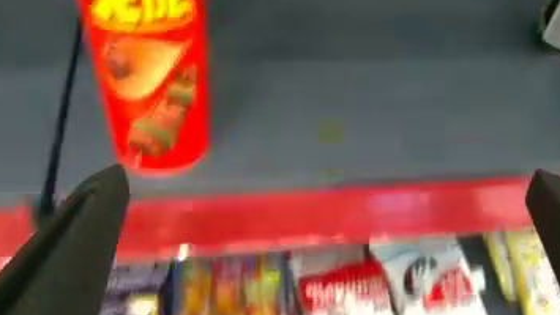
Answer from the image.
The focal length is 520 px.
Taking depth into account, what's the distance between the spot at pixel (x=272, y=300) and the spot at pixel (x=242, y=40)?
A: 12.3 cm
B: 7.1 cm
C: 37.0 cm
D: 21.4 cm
C
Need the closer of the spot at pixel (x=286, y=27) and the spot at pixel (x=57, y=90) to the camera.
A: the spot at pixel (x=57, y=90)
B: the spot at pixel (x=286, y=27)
A
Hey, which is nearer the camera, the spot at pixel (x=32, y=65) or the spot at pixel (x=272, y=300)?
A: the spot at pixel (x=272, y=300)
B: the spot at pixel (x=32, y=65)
B
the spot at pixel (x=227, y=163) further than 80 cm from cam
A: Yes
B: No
B
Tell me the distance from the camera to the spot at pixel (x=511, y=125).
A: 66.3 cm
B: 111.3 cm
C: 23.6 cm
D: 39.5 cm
D
